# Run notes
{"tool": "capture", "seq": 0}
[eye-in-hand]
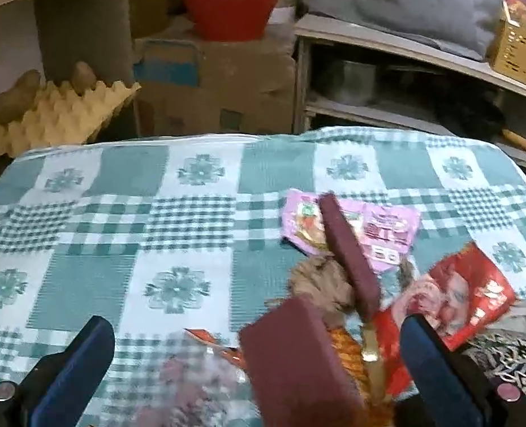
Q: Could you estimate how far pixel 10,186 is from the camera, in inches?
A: 13.0 inches.
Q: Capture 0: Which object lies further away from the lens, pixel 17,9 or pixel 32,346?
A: Pixel 17,9.
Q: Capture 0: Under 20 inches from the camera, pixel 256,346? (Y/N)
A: Y.
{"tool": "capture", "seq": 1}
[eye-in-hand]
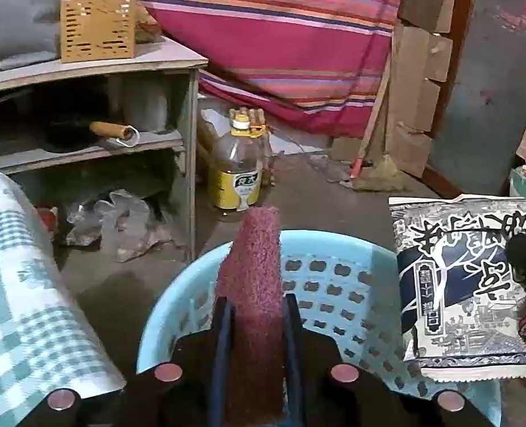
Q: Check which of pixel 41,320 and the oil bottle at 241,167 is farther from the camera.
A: The oil bottle at 241,167.
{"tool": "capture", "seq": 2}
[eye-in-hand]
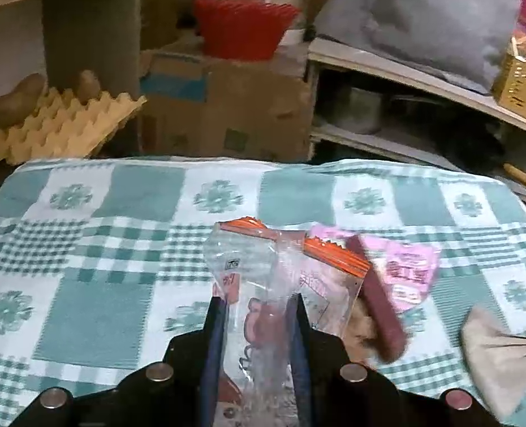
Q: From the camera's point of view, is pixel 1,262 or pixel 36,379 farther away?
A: Pixel 1,262.
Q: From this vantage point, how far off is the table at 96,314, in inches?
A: 9.0 inches.
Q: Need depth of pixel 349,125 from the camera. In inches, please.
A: 33.4 inches.
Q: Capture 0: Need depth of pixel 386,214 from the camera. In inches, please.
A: 11.8 inches.
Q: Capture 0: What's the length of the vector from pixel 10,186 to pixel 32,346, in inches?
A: 8.8 inches.
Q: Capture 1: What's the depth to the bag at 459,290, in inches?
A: 6.4 inches.
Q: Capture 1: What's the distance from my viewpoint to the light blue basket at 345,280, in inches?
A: 12.3 inches.
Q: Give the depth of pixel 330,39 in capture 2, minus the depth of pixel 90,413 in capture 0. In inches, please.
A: 26.5 inches.
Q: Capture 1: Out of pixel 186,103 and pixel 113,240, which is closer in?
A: Pixel 186,103.
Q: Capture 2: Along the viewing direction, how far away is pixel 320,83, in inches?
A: 32.1 inches.
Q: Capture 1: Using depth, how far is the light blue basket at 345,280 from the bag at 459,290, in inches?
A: 6.1 inches.
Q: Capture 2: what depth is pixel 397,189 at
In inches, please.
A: 15.8 inches.
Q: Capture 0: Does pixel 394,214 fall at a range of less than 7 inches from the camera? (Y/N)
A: N.
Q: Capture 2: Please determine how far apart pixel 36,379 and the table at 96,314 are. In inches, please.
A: 2.7 inches.
